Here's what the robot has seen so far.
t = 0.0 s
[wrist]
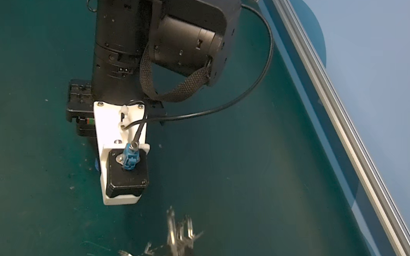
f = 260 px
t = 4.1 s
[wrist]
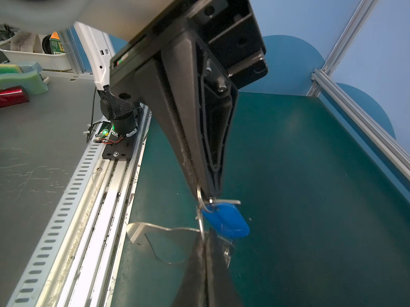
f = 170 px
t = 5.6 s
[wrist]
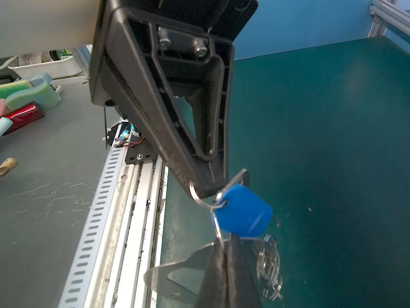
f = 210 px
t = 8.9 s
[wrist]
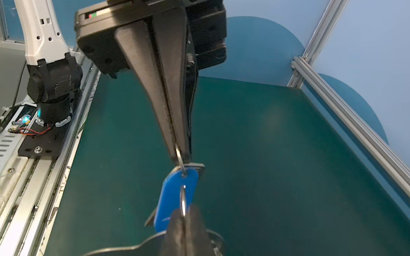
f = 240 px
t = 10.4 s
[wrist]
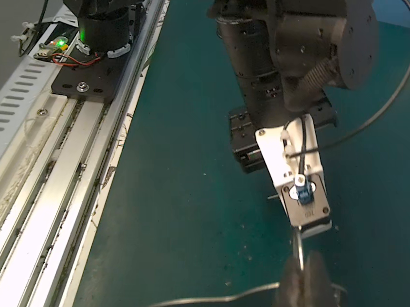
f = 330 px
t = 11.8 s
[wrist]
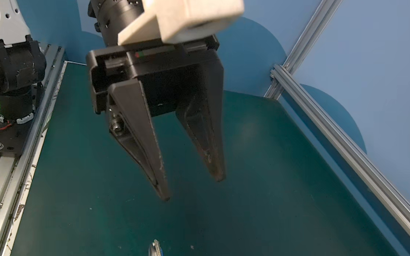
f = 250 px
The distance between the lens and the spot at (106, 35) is 7.9 inches.
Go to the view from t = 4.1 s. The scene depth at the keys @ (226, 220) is 4.1 inches.
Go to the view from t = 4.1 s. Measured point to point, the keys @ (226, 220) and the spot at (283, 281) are 12.6 inches apart.
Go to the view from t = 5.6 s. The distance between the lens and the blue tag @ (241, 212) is 4.0 inches.
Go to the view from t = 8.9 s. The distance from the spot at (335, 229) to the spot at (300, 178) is 4.2 inches.
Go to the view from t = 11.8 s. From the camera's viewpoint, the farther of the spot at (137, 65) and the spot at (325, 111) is the spot at (325, 111).
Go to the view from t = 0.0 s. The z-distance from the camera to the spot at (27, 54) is 13.2 inches.
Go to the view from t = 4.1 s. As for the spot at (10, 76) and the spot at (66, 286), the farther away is the spot at (10, 76).
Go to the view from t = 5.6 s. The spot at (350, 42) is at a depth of 24.9 inches.
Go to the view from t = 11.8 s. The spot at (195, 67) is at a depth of 7.5 inches.
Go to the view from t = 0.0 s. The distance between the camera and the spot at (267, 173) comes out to 20.3 inches.
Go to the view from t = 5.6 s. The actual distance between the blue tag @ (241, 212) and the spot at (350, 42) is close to 31.5 inches.
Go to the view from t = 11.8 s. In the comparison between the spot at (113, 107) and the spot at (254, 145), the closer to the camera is the spot at (113, 107).
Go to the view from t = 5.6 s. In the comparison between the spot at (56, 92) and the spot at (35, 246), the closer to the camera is the spot at (35, 246).
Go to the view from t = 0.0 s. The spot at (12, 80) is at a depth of 12.2 inches.
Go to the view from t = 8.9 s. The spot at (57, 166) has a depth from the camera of 17.1 inches.
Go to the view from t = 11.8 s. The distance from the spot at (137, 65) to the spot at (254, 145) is 21.7 inches.
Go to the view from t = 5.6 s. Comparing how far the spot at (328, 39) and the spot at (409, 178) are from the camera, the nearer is the spot at (409, 178).
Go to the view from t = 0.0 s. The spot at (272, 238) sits 17.8 inches from the camera.
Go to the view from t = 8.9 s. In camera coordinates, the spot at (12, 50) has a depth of 24.2 inches.
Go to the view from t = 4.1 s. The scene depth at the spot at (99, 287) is 11.7 inches.
